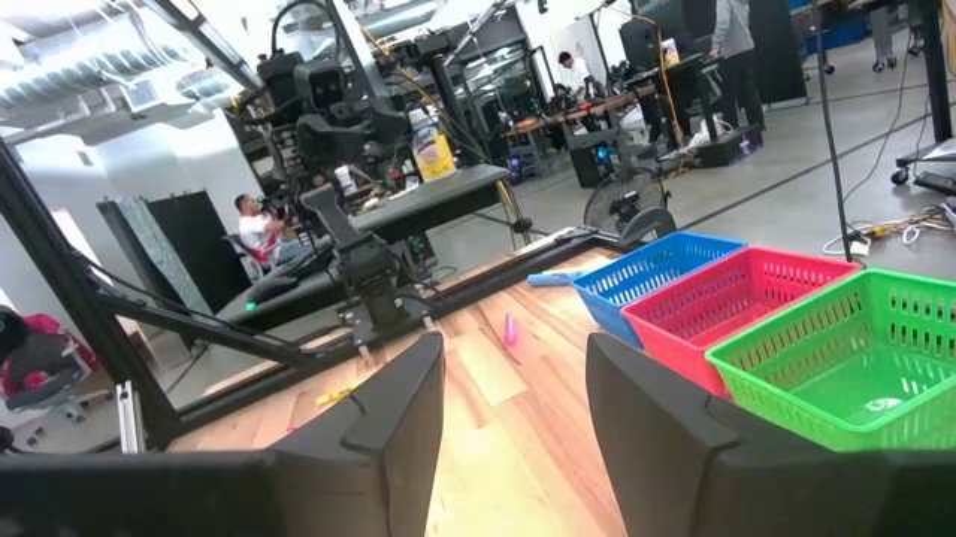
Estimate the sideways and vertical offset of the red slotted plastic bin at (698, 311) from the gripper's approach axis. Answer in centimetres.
right by 20.2 centimetres; down by 13.9 centimetres
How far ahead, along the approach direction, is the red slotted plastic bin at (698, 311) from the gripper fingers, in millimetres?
319 millimetres
